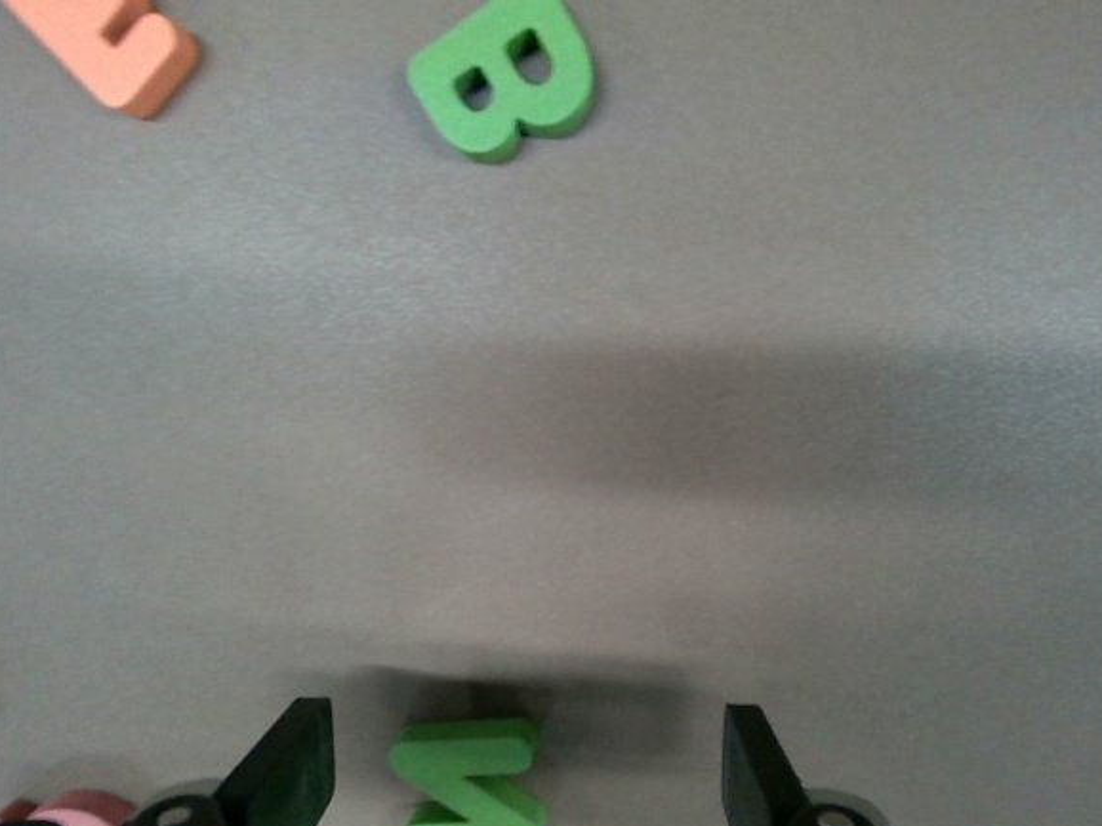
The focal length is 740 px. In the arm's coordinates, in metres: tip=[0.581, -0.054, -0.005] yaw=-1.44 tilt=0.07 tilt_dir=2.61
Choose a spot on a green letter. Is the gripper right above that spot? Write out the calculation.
Green letter: pixel (477, 56)
Where the gripper would land: (527, 745)
Gap right in the image ~ -0.004 m
Gap up in the image ~ 0.140 m
Image right, in the arm's axes = (cos(yaw), sin(yaw)) = (cos(-1.44), sin(-1.44)) = (0.130, -0.991)
Image up, in the arm's axes = (-sin(yaw), cos(yaw)) = (0.991, 0.130)
Move = gap right * image right + gap up * image up = -0.004 * (0.130, -0.991) + 0.140 * (0.991, 0.130) = (0.138, 0.022) m
Goal = tip + move = (0.581, -0.054) + (0.138, 0.022) = (0.719, -0.032) m
Distance to move = sqrt(0.138**2 + 0.022**2) = 0.140 m
Lined up (within 0.02 m)? 0.140 >= 0.02, so no
